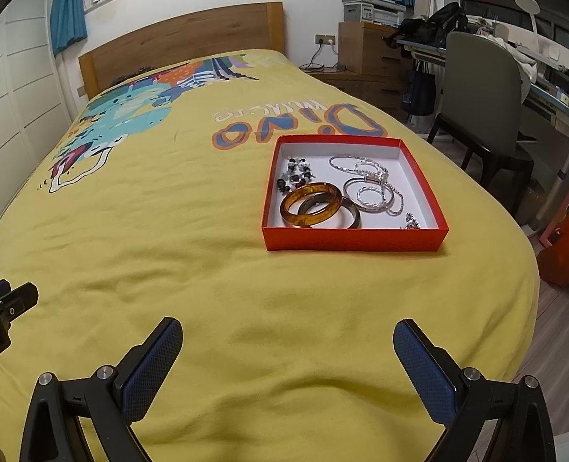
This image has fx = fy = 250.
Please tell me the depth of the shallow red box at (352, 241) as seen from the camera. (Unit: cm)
24.9 centimetres

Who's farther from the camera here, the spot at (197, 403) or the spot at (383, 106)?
The spot at (383, 106)

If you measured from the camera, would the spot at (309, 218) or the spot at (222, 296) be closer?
The spot at (222, 296)

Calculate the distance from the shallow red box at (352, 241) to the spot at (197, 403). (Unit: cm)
21.0 centimetres

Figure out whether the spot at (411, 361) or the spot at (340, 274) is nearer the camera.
The spot at (411, 361)

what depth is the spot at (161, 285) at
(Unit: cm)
24.0 centimetres

